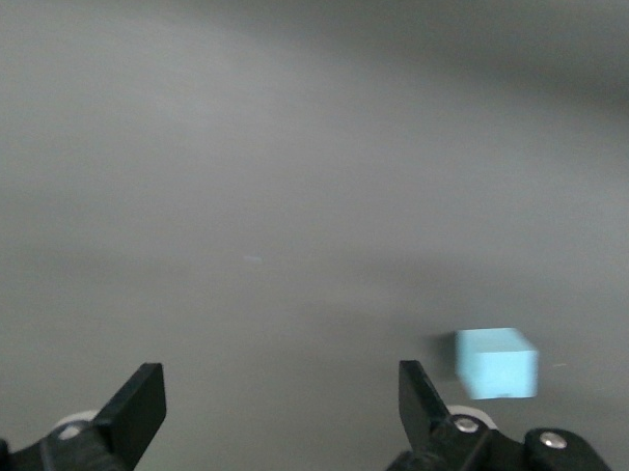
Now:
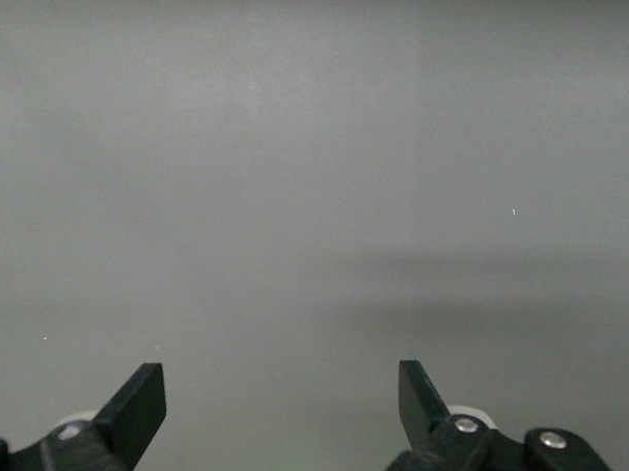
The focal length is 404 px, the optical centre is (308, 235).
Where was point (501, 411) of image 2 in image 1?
[224, 462]
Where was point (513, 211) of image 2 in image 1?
[250, 257]
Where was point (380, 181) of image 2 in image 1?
[116, 198]
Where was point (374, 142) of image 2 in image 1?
[112, 156]
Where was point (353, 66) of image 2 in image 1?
[97, 69]
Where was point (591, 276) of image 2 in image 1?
[323, 339]
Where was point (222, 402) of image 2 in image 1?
out of view
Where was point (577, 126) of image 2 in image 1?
[322, 181]
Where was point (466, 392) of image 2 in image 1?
[190, 437]
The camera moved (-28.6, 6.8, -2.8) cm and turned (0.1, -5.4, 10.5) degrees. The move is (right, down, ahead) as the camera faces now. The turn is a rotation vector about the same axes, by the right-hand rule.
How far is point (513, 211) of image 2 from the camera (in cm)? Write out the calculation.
Same point in image 1: (250, 257)
Lens distortion: small
With the camera's turn undone = (250, 257) rotated by (-0.1, 5.4, -10.5) degrees = (293, 264)
Disparity in x = 293 − 513 = -220 px
Pixels from centre = 293 − 308 = -15 px
Depth = (focal length × move right − pixels from centre × move ahead) / disparity = (404 × (-28.6) − (-15) × (-2.8)) / (-220) = (-11554.4 − 42) / (-220) = -11596.4 / (-220) = 52.7 cm
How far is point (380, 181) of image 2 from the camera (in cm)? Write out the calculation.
Same point in image 1: (116, 198)
Lens distortion: small
With the camera's turn undone = (116, 198) rotated by (-0.1, 5.4, -10.5) degrees = (157, 231)
Disparity in x = 157 − 380 = -223 px
Pixels from centre = 157 − 308 = -151 px
Depth = (focal length × move right − pixels from centre × move ahead) / disparity = (404 × (-28.6) − (-151) × (-2.8)) / (-223) = (-11554.4 − 422.8) / (-223) = -11977.2 / (-223) = 53.7 cm
